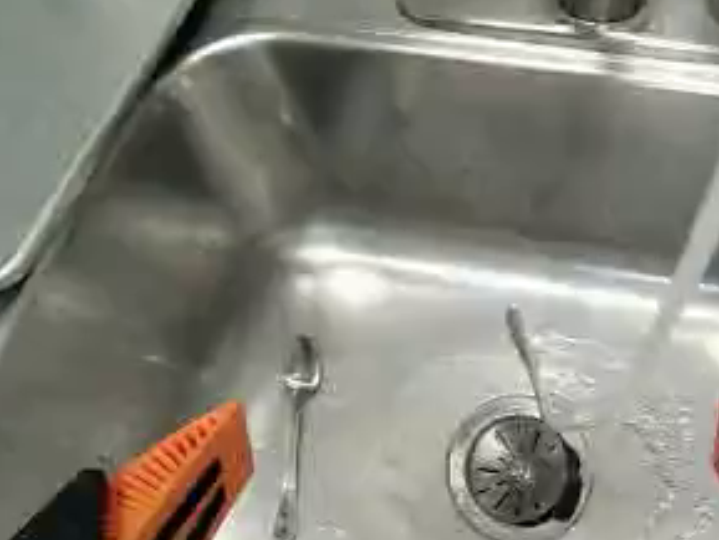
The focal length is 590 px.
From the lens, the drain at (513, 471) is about 454 millimetres away.
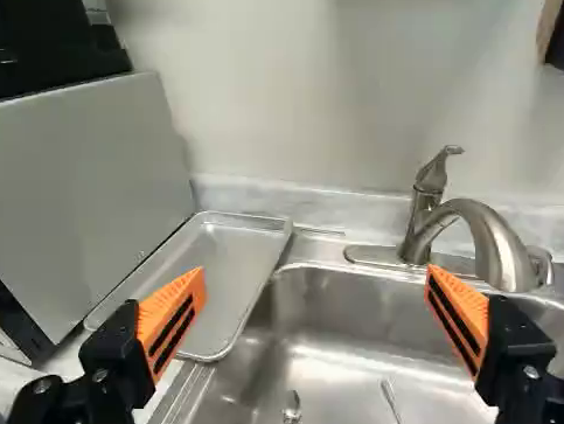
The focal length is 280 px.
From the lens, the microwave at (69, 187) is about 394 millimetres away.
